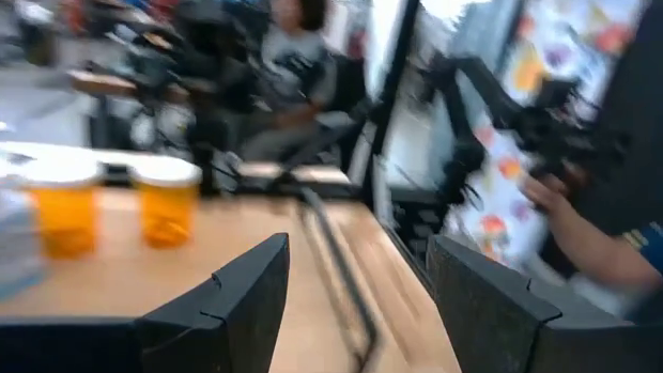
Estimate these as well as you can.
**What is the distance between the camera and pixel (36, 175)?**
About 0.235 m

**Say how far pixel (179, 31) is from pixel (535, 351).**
About 0.478 m

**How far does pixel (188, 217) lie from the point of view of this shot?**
About 0.303 m

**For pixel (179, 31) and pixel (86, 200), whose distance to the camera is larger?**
Pixel (179, 31)

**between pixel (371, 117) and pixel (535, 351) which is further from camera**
Pixel (371, 117)

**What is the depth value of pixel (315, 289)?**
About 0.281 m

